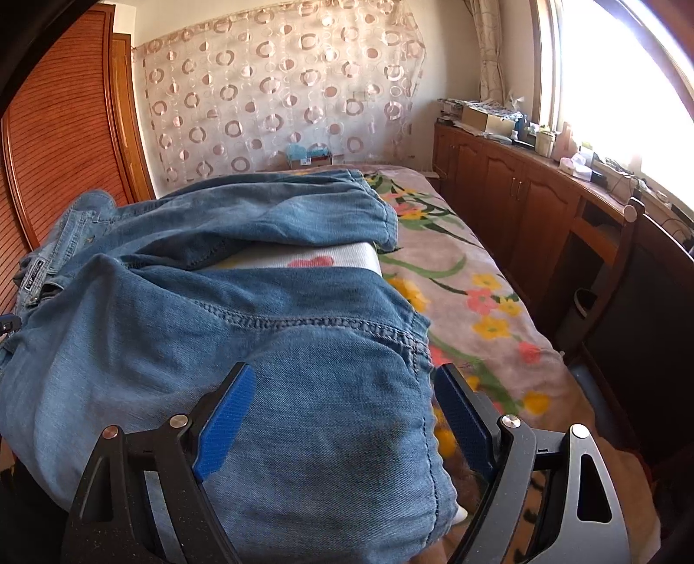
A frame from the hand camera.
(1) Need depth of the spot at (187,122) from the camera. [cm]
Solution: 145.7
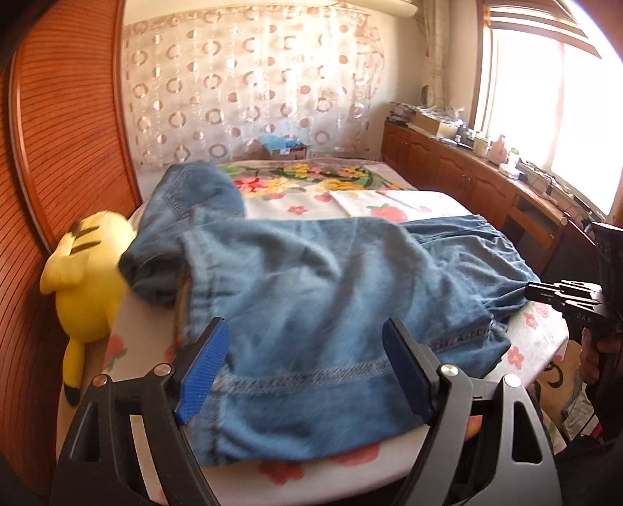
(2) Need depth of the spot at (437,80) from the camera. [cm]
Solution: 136.9
